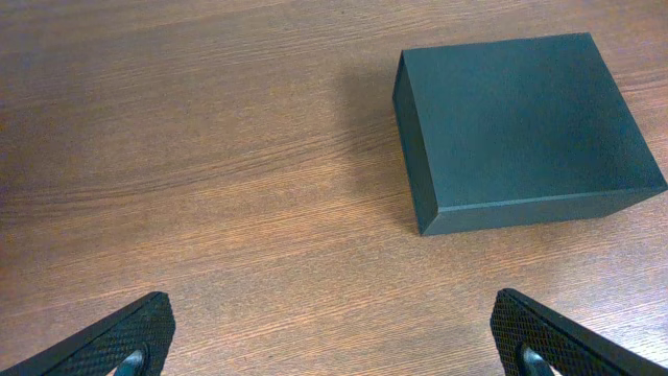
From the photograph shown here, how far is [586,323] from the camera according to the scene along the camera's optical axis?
328 millimetres

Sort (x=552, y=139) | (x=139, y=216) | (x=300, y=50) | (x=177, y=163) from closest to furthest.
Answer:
(x=552, y=139) < (x=139, y=216) < (x=177, y=163) < (x=300, y=50)

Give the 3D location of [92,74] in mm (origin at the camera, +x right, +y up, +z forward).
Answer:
(-334, 157, 462)

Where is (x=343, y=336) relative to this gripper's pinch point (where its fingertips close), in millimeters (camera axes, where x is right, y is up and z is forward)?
(10, -110, 234)

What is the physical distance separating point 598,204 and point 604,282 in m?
0.09

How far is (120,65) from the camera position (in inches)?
18.39

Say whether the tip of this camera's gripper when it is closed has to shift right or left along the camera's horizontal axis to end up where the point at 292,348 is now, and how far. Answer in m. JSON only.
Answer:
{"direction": "left", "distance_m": 0.040}

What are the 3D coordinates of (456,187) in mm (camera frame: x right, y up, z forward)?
(106, 1, 295)

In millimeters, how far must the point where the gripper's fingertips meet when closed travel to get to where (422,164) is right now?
254

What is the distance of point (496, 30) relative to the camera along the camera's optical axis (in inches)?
18.60

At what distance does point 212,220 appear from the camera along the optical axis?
0.38m

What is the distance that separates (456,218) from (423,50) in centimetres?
17.8

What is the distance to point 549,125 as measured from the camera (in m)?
0.32

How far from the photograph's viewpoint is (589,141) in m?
0.31

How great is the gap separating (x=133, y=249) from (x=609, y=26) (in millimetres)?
679

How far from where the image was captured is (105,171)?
1.324ft

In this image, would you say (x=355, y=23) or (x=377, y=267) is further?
(x=355, y=23)

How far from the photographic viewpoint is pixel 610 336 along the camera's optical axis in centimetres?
32.3

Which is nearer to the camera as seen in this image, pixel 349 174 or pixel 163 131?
pixel 349 174

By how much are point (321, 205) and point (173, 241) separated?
0.17m

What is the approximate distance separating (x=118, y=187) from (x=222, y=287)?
17.9 cm

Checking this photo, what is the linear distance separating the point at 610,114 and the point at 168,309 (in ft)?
1.30

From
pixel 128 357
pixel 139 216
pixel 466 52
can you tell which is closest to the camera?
pixel 128 357

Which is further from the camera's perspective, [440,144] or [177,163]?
[177,163]

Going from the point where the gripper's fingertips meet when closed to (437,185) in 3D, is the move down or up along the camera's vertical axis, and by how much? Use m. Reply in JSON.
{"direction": "up", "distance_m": 0.037}

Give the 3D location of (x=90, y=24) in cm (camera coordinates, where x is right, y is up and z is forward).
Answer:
(-36.4, 24.4, 49.8)

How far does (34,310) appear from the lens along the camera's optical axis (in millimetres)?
344
